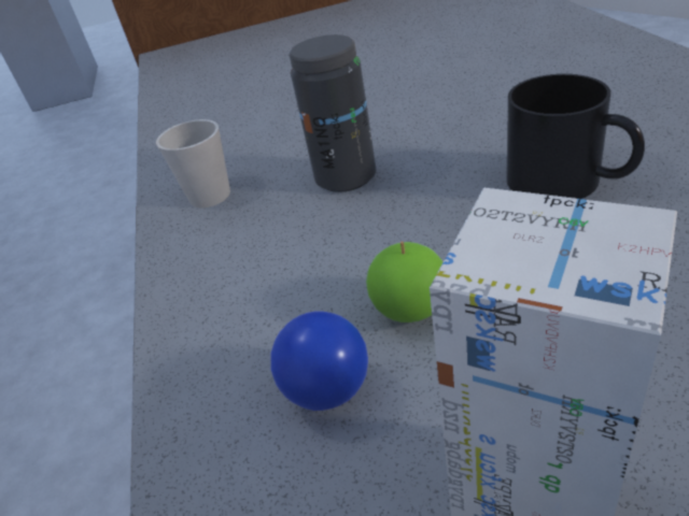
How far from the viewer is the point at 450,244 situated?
0.522 m

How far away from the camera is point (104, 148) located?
8.260 ft

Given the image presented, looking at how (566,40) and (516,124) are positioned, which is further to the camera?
(566,40)

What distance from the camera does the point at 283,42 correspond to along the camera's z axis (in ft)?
3.425

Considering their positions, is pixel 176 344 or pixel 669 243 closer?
pixel 669 243

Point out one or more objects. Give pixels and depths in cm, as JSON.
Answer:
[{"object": "ball", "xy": [319, 360], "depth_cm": 36.2}, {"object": "jar", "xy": [333, 112], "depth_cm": 55.6}, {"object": "box", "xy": [547, 349], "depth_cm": 20.4}, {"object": "cup", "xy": [196, 160], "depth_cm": 59.7}]

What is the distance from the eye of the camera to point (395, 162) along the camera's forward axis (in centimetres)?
65.0

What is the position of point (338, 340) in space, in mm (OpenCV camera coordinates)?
(-4, 53, 370)

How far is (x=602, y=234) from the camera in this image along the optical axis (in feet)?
0.711

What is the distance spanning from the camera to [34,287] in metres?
1.792

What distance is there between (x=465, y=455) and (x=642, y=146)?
350mm

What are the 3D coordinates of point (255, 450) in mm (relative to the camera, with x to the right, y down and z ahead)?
(-59, 129, 387)

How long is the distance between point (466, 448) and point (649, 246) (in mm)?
122

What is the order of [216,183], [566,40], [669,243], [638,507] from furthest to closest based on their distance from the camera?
1. [566,40]
2. [216,183]
3. [638,507]
4. [669,243]

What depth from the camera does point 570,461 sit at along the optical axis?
238mm

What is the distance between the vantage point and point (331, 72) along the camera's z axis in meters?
0.537

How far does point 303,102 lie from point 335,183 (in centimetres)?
9.1

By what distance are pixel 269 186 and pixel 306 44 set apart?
164 mm
